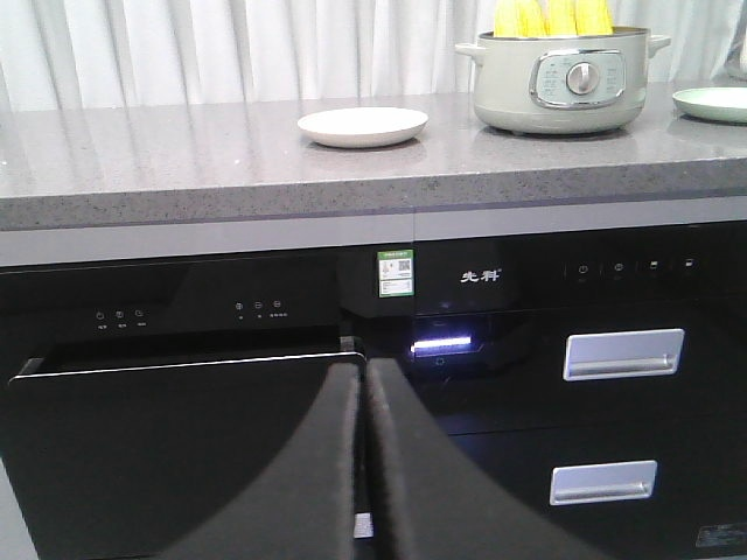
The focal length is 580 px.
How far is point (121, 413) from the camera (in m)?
0.777
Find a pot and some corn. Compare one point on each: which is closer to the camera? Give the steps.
Pot: pixel (569, 84), depth: about 75.4 cm
Corn: pixel (590, 22), depth: about 87.1 cm
Depths: 75.4 < 87.1
Closer to the camera: pot
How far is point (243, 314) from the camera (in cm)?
75.0
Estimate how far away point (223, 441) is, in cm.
80.8
